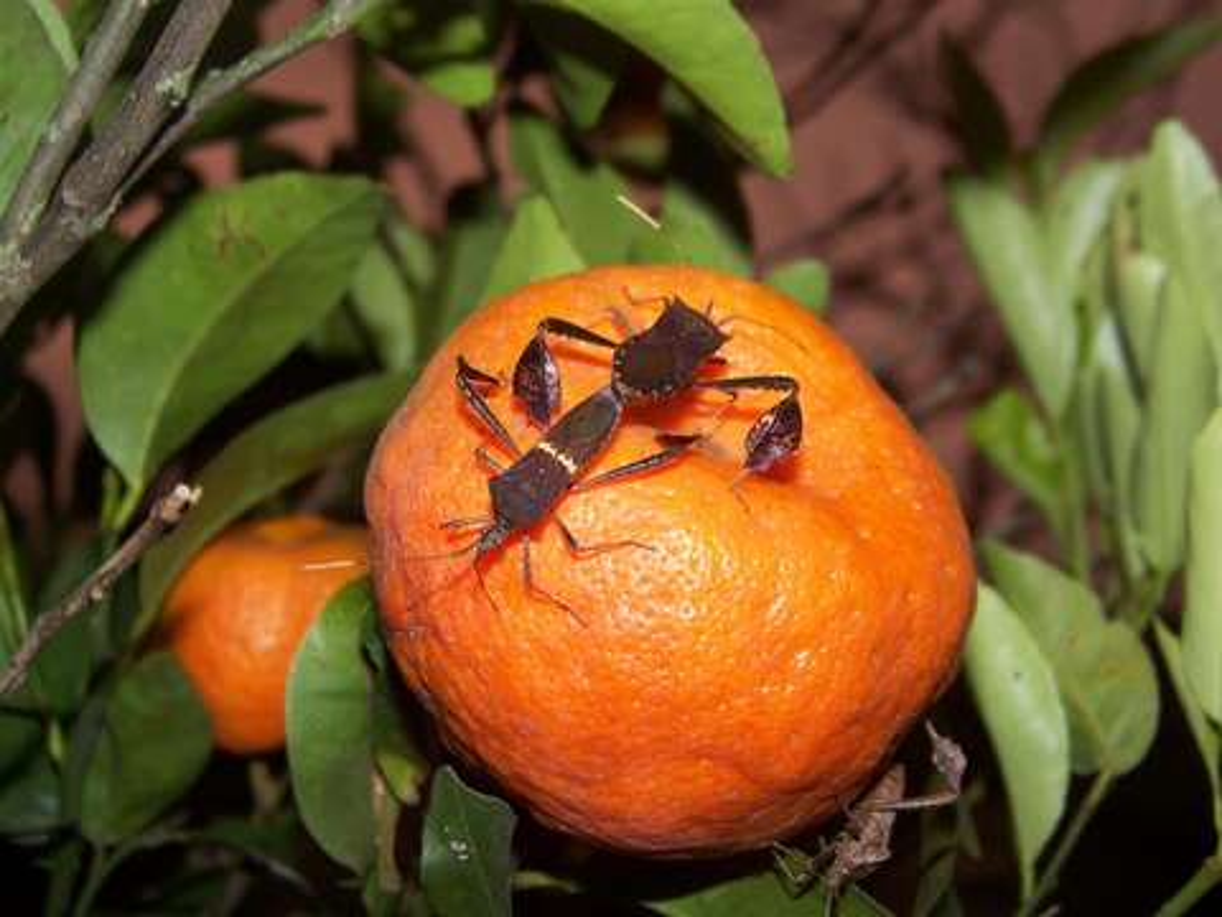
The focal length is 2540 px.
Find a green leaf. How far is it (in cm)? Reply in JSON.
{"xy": [217, 309], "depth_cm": 30.6}
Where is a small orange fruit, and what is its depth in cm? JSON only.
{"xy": [693, 610], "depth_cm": 22.6}
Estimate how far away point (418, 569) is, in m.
0.237
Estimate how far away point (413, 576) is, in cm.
23.8
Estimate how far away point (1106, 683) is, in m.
0.302
